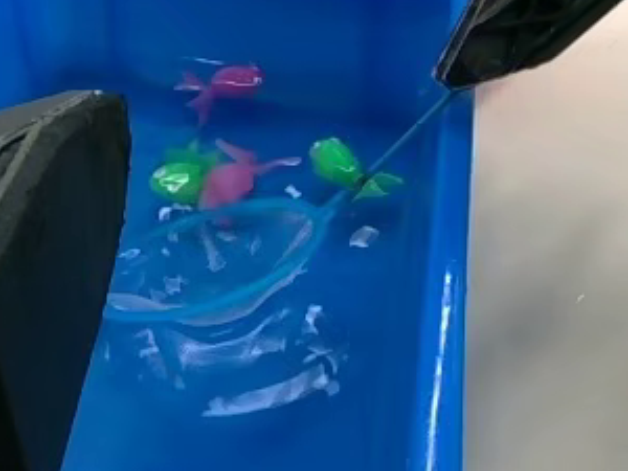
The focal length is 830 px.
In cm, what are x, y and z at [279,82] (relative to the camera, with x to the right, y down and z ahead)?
(-1.5, -6.5, 34.6)

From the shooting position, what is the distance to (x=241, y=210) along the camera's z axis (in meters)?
0.311

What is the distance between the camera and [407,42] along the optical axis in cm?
32.4

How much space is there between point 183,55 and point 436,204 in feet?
0.569

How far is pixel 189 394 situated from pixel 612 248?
0.182 metres

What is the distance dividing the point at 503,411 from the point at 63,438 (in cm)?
21.2

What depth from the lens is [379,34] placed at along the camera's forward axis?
0.324 m

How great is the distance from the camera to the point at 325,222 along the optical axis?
30.8 centimetres

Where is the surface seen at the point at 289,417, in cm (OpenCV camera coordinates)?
(-0.7, 5.3, 24.8)

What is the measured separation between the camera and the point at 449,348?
19.5cm

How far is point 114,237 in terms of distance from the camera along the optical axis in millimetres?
92

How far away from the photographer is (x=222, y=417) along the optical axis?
248mm

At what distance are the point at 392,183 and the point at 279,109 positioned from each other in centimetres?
6.3

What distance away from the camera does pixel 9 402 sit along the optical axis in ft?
0.217

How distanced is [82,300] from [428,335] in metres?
0.127

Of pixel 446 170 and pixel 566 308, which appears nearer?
pixel 446 170

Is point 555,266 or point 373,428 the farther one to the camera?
point 555,266

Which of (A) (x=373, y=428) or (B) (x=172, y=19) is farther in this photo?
(B) (x=172, y=19)

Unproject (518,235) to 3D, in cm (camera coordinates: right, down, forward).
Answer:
(8.2, 0.0, 33.2)

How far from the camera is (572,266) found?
322 millimetres

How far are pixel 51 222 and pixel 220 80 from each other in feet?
0.943
